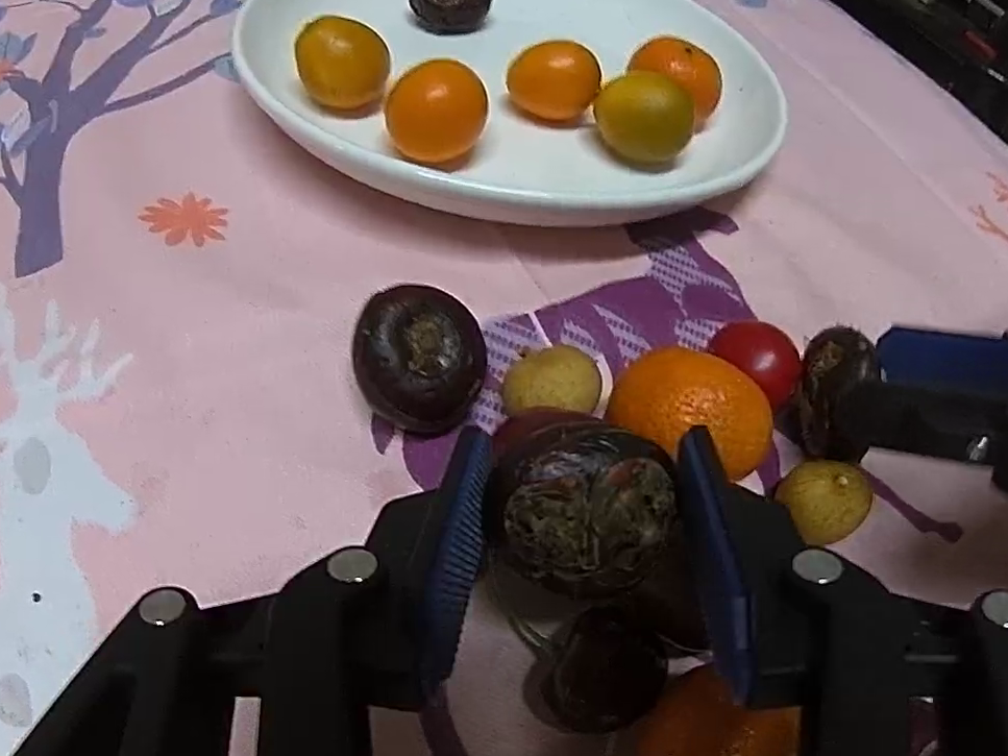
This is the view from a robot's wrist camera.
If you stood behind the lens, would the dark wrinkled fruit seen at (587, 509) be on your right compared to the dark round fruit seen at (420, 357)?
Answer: Yes
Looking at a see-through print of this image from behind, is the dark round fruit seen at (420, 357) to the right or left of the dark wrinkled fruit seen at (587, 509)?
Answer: Right
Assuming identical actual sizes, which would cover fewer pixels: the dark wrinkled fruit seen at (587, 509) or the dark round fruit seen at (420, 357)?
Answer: The dark round fruit
